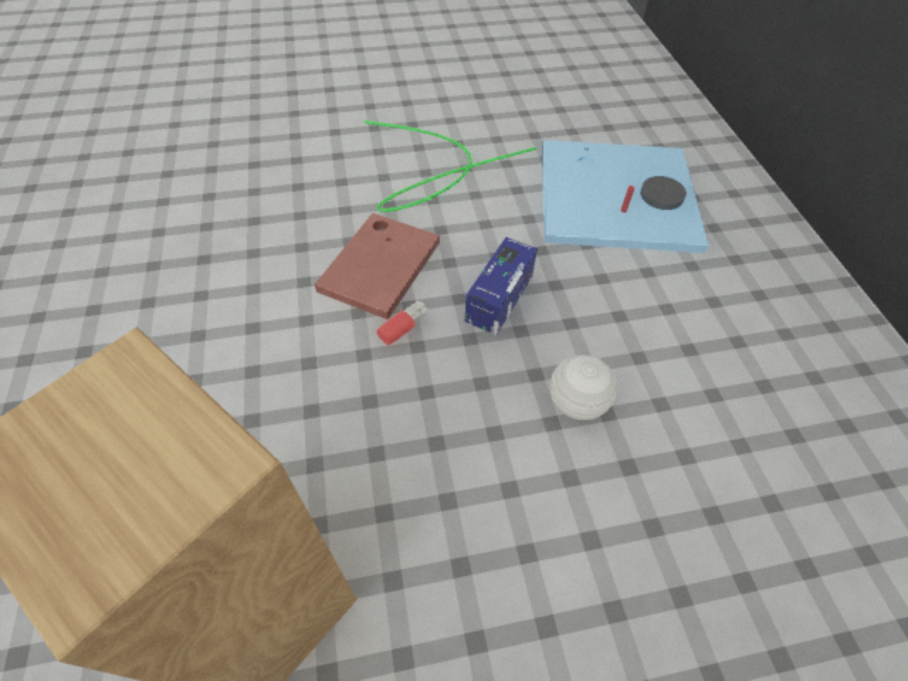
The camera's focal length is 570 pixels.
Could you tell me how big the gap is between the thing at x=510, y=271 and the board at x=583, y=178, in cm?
4.2
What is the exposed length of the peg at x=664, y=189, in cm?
0.7
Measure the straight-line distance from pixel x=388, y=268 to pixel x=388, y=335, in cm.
6.7
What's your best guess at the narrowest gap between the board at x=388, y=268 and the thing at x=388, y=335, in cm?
0.6
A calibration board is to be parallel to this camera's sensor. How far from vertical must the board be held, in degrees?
54
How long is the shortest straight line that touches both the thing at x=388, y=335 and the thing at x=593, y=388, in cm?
10.7
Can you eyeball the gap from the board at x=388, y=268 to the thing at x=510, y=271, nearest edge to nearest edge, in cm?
5.3
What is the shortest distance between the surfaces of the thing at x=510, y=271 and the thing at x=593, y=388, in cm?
5.6
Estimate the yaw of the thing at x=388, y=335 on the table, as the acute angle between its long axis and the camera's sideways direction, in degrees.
45
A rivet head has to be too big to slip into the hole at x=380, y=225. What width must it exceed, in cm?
1.3
